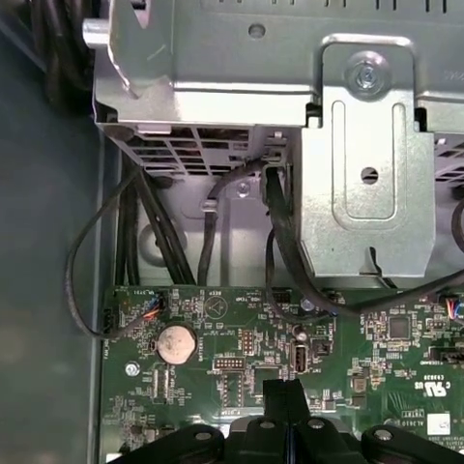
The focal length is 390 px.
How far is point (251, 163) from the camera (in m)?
0.184
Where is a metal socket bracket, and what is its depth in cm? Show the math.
Location: (364, 166)
Opposite edges: (364, 36), (364, 274)
Apparent span = 274 − 36 = 238 px
Physical span ≈ 8.6 cm
Distance from the camera = focal length × physical span / apparent span = 390 × 8.6 / 238 = 14.1 cm
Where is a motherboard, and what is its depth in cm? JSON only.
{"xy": [401, 366], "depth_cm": 21.3}
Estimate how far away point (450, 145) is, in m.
0.154
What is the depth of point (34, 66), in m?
0.141
